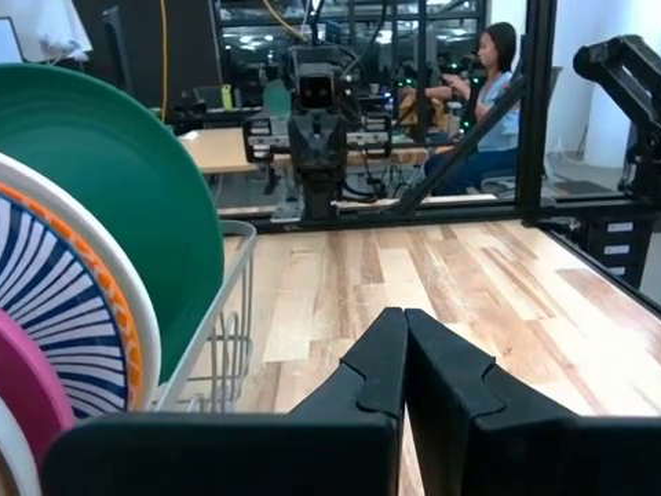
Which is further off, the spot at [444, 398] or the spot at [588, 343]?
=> The spot at [588, 343].
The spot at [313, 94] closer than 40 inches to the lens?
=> Yes.
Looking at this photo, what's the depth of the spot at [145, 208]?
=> Around 16 inches.
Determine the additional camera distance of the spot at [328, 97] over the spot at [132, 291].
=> Around 10 inches.
